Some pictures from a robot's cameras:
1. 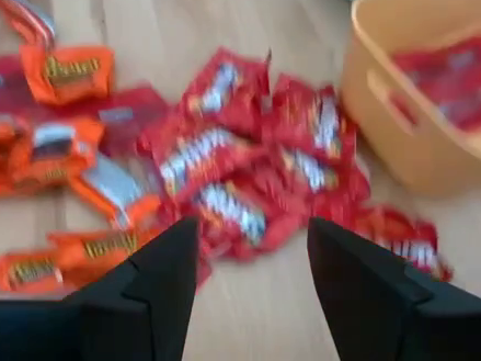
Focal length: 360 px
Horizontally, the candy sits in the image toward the left.
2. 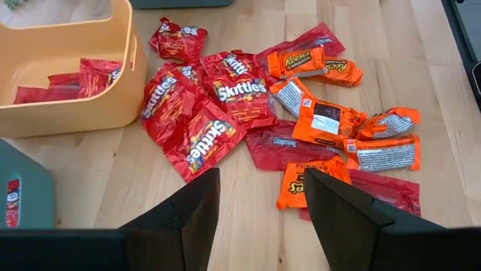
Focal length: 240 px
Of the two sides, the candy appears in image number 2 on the right.
